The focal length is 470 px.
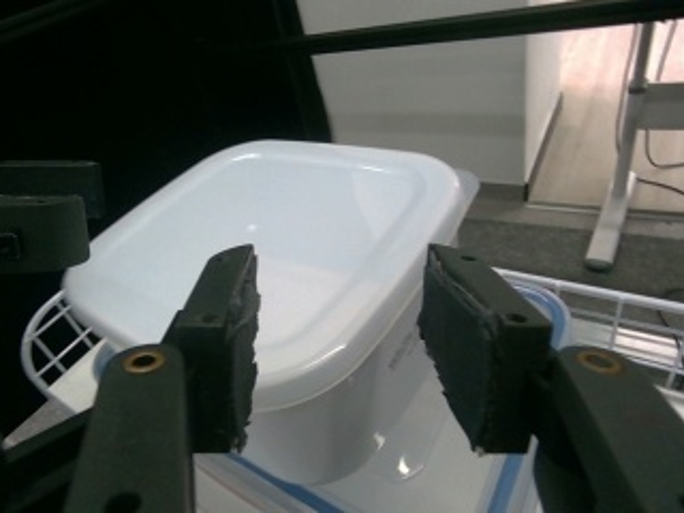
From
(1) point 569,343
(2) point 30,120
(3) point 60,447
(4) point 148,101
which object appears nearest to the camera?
(3) point 60,447

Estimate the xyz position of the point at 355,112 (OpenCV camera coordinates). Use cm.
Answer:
(5.0, -55.0, 178.1)

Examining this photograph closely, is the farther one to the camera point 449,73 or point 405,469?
point 449,73

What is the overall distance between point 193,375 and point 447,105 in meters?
1.693

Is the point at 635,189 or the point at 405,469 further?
the point at 635,189

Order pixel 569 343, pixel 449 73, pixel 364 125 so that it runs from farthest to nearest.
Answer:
1. pixel 364 125
2. pixel 449 73
3. pixel 569 343

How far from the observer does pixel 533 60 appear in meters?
1.541

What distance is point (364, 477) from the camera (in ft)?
0.496

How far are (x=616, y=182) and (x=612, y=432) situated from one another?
1.760 metres

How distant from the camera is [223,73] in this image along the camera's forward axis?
1.317 m

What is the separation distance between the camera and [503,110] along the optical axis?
1.569m

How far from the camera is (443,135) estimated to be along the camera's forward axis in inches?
67.49

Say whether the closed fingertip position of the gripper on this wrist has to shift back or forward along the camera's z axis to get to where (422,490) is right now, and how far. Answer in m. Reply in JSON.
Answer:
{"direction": "forward", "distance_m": 0.033}

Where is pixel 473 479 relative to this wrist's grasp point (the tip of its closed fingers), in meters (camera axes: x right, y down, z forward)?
(0.041, 0.062, 0.034)

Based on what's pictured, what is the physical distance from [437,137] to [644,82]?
0.617 m

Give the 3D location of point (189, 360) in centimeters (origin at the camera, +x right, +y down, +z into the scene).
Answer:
(-2.4, 1.6, 7.1)

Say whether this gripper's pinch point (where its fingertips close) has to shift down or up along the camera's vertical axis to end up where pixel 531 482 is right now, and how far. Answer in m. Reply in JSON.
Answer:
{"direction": "down", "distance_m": 0.063}

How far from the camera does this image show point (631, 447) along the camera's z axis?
2.23 inches

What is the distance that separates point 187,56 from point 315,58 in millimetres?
534

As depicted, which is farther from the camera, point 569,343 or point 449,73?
point 449,73

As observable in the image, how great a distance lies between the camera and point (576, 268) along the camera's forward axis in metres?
1.460

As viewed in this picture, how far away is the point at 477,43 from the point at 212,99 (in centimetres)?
82.6

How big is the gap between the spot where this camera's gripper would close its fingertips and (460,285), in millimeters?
32

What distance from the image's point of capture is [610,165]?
1815mm

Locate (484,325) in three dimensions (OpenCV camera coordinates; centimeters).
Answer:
(2.3, 1.2, 8.0)

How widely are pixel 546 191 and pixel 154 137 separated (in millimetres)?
1370

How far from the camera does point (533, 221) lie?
65.34 inches
